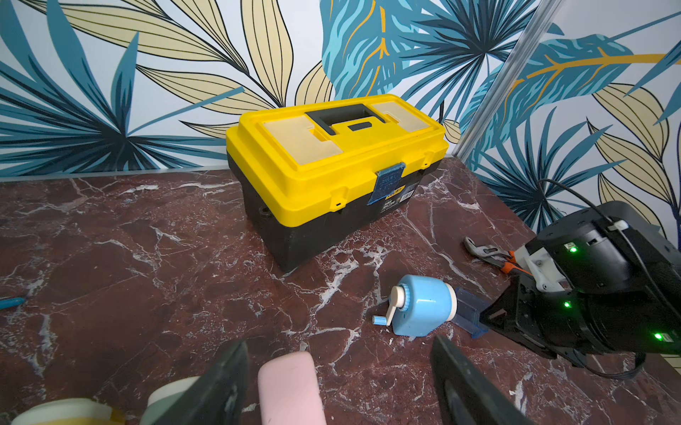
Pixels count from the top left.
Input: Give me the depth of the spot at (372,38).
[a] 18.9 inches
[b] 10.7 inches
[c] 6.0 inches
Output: [a]
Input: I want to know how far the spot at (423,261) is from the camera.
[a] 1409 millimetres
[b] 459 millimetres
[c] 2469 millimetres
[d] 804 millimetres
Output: [b]
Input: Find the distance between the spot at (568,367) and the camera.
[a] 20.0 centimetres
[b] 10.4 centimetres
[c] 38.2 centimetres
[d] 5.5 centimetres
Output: [c]
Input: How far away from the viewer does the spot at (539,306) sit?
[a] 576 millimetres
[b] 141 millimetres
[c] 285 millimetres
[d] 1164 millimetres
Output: [c]
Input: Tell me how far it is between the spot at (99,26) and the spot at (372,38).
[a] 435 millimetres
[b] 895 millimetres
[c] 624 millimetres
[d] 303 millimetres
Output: [a]
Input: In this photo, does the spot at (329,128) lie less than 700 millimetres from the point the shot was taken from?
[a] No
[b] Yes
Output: [b]
